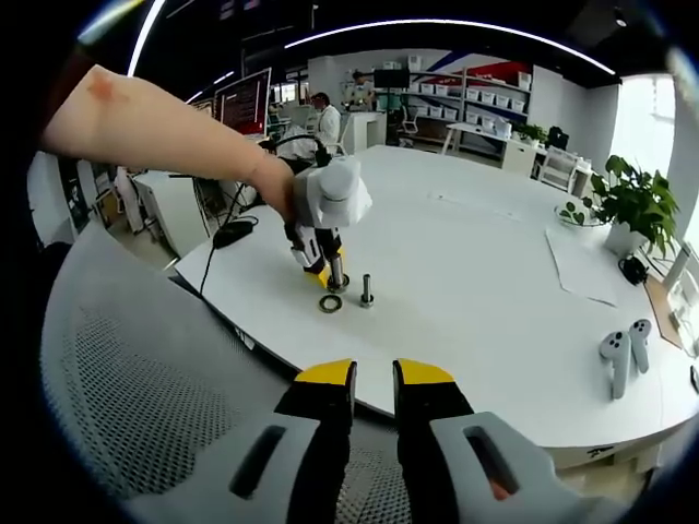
### If I'm looking through this camera, how far away is pixel (297, 265)? Give it in m.
0.430

### Estimate the camera's range to pixel (453, 313). Give it in m.
0.335

### How far off is pixel (267, 87) from whoever took this picture? Give it in m.
0.545

